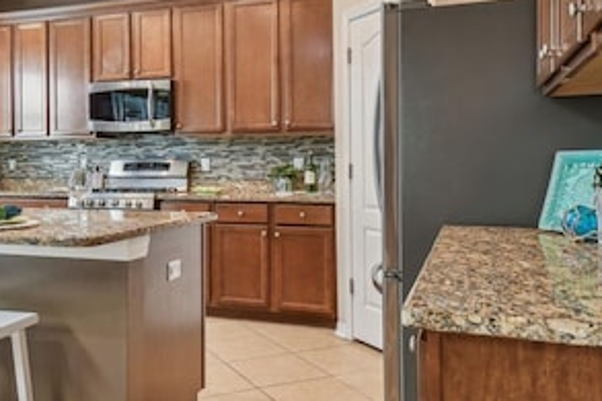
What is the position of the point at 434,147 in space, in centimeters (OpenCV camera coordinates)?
(47, -20, 228)

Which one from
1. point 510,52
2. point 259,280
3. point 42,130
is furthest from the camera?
point 42,130

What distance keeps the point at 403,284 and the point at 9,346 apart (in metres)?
1.49

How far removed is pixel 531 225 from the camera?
2.24 m

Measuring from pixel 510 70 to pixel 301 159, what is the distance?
8.98 feet

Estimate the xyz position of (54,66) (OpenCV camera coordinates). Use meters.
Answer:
(-2.16, -1.17, 5.12)

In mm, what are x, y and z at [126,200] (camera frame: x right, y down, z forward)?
(-1372, -5, 4677)

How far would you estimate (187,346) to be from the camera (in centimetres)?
269

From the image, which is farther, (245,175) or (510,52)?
(245,175)

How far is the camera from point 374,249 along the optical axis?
383 cm

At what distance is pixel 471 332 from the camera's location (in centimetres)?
97

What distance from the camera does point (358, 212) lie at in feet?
13.0

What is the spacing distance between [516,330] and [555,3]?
40.7 inches

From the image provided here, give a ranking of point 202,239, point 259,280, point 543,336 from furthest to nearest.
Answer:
point 259,280
point 202,239
point 543,336

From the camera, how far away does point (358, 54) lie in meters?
3.89

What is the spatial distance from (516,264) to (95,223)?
59.5 inches

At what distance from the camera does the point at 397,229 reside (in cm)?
236

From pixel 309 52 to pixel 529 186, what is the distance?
2603 millimetres

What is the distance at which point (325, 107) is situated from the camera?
4492 millimetres

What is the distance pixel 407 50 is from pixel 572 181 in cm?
71

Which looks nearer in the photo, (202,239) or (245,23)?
(202,239)

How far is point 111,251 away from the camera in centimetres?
210
